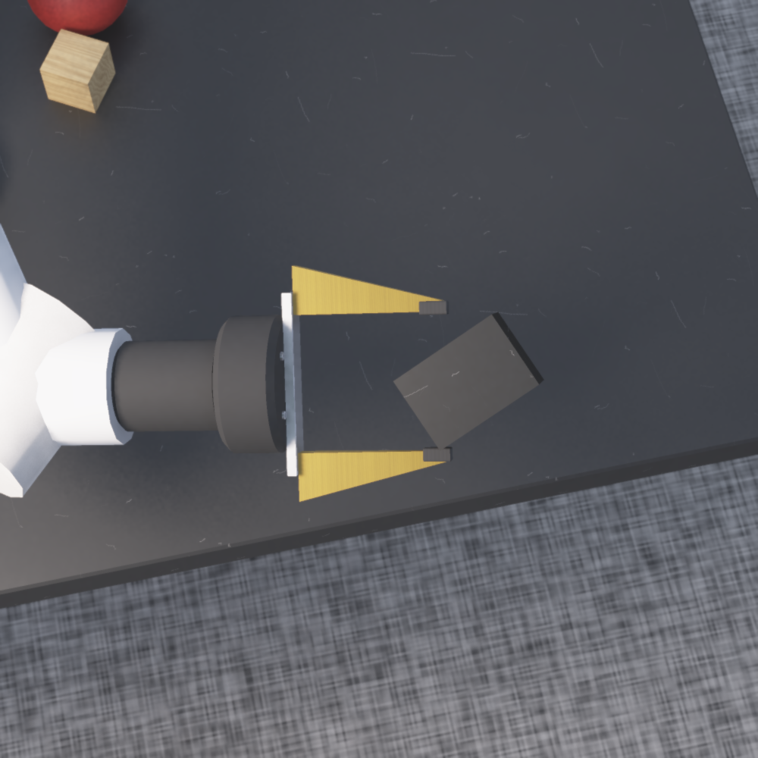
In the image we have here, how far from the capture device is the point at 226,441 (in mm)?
1086

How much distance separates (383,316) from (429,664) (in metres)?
0.844

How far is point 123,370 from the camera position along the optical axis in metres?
1.095

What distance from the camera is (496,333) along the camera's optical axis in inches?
41.90

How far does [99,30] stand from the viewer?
141.2cm

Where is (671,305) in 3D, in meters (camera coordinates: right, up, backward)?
(0.205, 0.052, -1.330)

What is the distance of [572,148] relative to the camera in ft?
4.547

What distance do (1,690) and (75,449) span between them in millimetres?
874

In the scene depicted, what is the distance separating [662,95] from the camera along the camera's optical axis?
1.405 meters

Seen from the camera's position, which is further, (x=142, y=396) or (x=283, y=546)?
(x=283, y=546)

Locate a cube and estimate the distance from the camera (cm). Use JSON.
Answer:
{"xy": [77, 70], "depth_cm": 137.4}

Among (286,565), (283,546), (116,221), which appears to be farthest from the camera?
(286,565)

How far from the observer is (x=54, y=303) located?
3.633 ft

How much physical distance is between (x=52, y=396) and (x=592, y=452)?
384 mm

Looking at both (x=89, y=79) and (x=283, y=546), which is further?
(x=89, y=79)

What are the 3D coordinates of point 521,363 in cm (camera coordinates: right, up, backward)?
(8.0, 0.9, -106.3)

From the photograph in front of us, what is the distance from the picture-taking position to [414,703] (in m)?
2.072

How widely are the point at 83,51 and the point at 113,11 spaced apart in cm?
4.2
